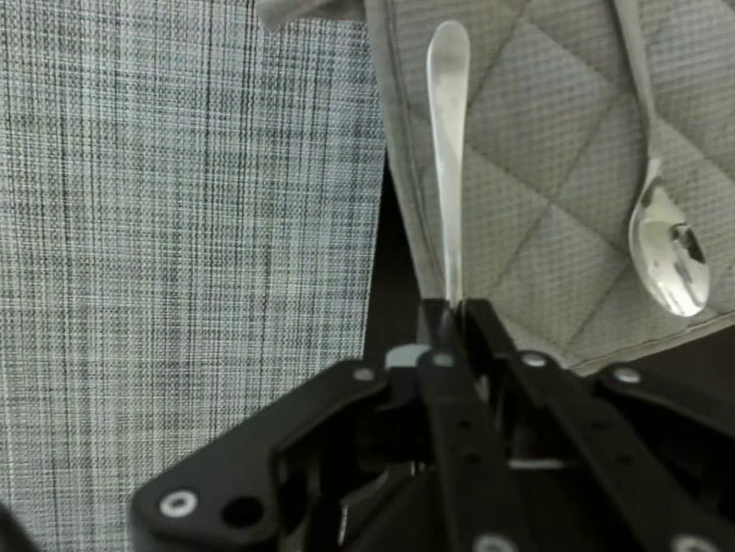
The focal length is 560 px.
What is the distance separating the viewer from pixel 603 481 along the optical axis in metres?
0.084

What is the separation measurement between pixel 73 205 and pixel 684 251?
12.09 inches

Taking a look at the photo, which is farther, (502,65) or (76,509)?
(76,509)

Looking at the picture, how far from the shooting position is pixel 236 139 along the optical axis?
31.9 cm

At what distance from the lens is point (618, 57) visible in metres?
0.228

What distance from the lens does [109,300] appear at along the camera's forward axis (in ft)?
1.068

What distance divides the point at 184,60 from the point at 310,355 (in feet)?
0.618

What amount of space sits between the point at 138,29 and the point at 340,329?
205 mm

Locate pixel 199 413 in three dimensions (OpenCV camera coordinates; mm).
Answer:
(-107, 88, 355)

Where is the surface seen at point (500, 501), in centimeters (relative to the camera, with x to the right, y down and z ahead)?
(1.8, 3.1, 7.7)

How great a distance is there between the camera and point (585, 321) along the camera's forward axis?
0.865ft

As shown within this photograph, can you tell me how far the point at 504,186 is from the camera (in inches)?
9.20

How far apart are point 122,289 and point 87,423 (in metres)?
0.089

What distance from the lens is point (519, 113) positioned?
226 mm

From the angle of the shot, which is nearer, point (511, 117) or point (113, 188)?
point (511, 117)

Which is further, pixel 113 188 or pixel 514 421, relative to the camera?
pixel 113 188

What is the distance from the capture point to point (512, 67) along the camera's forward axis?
8.68 inches
